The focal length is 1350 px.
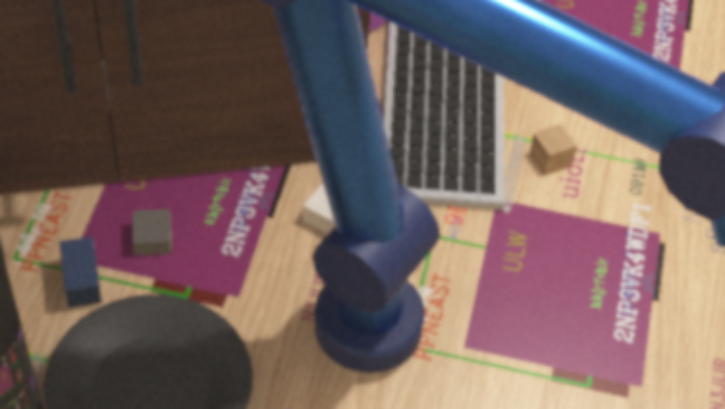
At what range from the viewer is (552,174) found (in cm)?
143.7

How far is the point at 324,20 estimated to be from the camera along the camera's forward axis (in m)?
1.008

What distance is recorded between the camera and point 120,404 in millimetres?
1230

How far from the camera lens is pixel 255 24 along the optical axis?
1257 millimetres

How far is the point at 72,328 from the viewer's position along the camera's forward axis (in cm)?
126.2

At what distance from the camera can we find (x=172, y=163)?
138.6cm

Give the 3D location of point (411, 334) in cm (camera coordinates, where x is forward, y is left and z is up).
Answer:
(125.8, -4.6, -12.1)

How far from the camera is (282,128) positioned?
137.6cm

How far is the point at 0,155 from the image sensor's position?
1.331 m

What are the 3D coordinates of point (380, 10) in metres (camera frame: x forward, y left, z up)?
(0.981, -0.013, 0.139)

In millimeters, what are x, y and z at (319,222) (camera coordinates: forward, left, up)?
(1366, 44, -19)

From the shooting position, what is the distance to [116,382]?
1243 millimetres
